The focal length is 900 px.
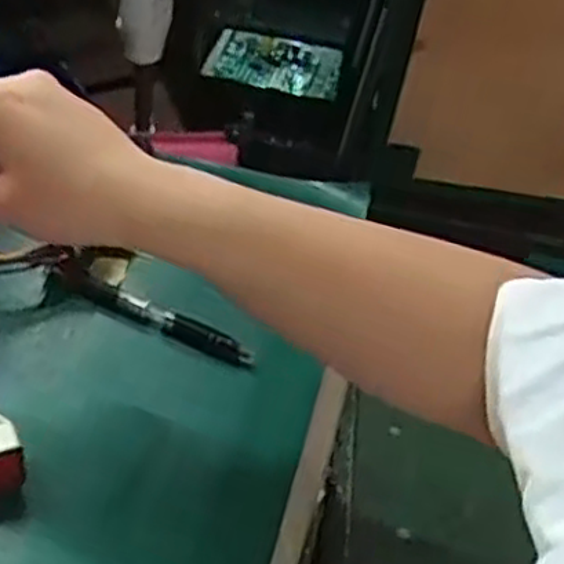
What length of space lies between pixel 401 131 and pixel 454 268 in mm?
514

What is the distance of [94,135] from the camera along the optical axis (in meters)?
0.43

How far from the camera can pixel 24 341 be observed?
0.54 m

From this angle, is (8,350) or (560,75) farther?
(560,75)

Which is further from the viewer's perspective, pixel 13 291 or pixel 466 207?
pixel 466 207

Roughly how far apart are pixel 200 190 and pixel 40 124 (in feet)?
0.27

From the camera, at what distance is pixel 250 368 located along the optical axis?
54.9cm

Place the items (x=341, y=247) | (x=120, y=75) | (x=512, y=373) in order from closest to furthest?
(x=512, y=373), (x=341, y=247), (x=120, y=75)

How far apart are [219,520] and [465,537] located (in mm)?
415

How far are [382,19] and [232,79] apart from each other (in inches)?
23.98

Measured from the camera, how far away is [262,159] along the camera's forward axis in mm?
1387

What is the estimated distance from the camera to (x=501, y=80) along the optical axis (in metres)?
0.90

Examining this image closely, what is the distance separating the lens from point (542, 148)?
97.2 cm

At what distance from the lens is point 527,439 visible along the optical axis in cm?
37.1

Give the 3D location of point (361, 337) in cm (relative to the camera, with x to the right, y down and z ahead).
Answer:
(4.1, 2.8, 46.4)

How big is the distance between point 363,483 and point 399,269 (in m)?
0.42

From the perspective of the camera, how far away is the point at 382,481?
0.84 metres

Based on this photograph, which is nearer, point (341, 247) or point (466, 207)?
point (341, 247)

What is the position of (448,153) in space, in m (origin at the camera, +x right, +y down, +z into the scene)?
(0.182, -0.140, 0.986)

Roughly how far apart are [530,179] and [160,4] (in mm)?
474

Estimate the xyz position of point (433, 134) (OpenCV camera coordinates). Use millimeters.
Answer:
(161, -157, 959)

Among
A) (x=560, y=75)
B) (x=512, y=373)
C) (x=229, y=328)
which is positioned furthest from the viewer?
(x=560, y=75)

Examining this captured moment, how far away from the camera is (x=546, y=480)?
35.5 cm
